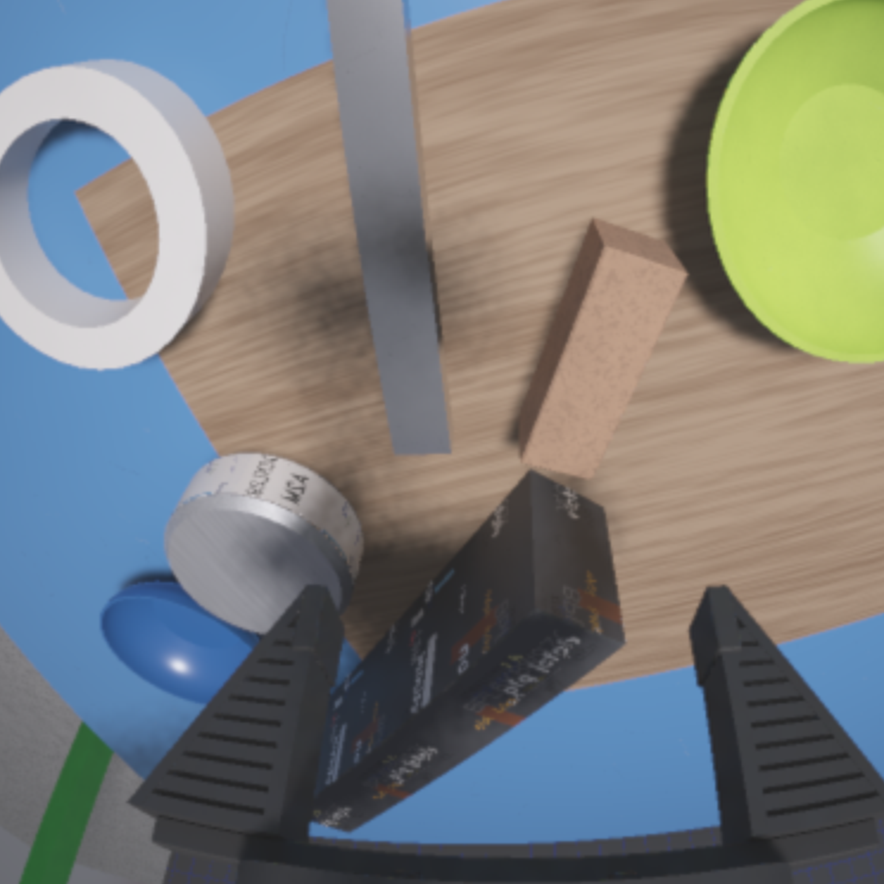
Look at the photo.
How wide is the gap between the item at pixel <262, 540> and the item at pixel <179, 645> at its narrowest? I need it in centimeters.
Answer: 0.9
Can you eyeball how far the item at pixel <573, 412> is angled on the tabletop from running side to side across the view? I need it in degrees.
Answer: 76
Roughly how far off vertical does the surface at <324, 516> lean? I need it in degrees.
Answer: 1
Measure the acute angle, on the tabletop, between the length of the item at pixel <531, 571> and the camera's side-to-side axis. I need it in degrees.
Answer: 60
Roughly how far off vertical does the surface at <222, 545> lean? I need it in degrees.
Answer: 90
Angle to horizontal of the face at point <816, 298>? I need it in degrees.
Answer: 40
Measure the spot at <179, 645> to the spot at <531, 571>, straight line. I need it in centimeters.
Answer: 24.4
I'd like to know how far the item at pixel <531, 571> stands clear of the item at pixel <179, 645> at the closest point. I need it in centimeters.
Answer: 4.3
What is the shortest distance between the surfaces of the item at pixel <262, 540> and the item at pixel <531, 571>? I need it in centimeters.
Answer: 3.5
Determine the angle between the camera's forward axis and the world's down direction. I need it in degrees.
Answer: 36
